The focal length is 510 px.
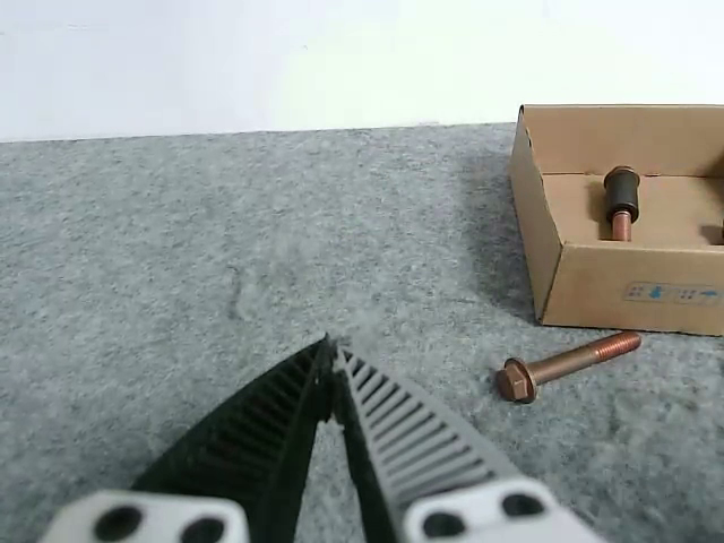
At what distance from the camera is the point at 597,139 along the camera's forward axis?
1.113 ft

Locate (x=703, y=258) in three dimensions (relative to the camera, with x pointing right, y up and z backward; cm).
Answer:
(14.4, 0.5, -21.6)

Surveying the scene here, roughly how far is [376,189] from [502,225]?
9.3cm

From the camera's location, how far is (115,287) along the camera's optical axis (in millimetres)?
297

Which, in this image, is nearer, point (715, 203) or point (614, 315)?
point (614, 315)

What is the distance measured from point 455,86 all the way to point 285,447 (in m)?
0.38

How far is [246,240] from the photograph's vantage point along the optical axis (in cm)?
32.5

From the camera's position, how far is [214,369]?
0.25m

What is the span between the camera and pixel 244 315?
0.27m

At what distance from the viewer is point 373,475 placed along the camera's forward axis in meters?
0.09

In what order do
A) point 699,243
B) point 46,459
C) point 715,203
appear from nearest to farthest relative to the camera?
point 46,459 < point 699,243 < point 715,203

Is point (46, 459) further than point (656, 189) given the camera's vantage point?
No

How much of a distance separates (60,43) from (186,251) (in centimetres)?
22.3

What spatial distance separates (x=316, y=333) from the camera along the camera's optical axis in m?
0.26

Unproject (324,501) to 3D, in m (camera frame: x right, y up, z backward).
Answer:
(-0.015, -0.088, -0.196)

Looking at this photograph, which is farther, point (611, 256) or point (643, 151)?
point (643, 151)

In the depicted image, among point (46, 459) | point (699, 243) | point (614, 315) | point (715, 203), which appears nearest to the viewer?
point (46, 459)

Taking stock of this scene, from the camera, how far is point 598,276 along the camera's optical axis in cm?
22.9

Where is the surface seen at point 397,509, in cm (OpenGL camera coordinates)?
(0.5, -3.6, -7.7)

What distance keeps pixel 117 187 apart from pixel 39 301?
122 millimetres

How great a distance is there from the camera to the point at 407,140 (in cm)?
41.4

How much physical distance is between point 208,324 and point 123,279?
2.81 inches

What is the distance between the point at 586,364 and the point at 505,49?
0.27 m
